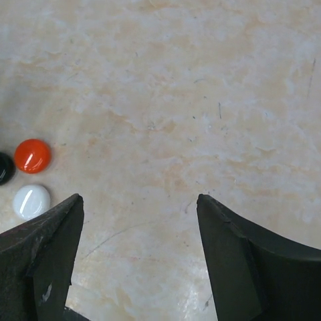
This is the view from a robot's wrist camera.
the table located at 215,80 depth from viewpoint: 15 in
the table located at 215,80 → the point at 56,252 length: 14 in
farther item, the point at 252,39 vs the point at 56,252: the point at 252,39
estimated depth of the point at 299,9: 16 in
